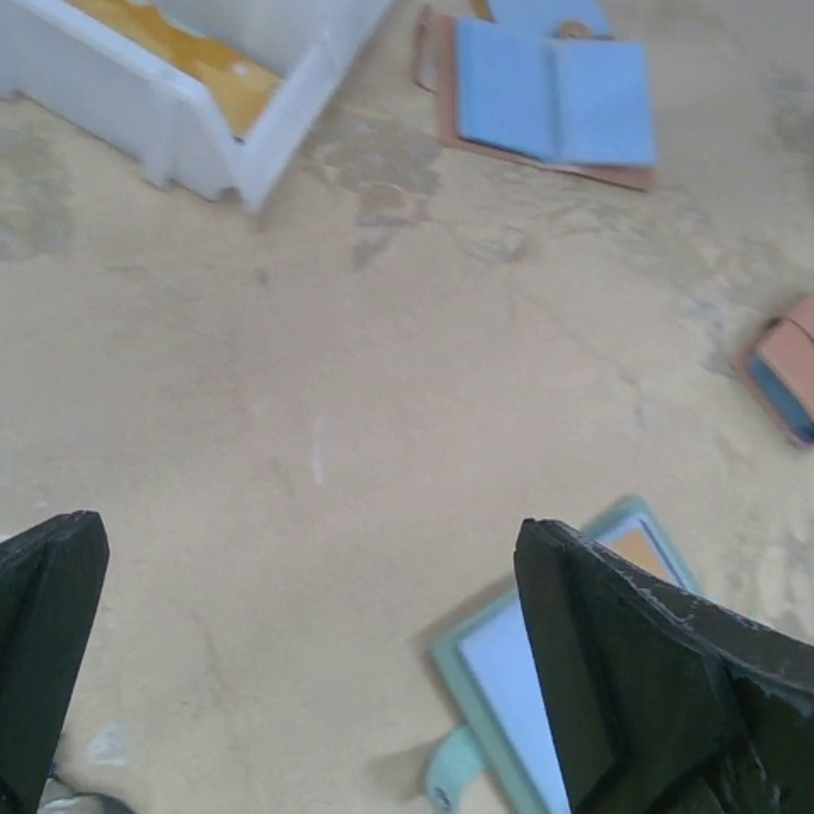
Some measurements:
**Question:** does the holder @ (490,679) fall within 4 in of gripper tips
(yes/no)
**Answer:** no

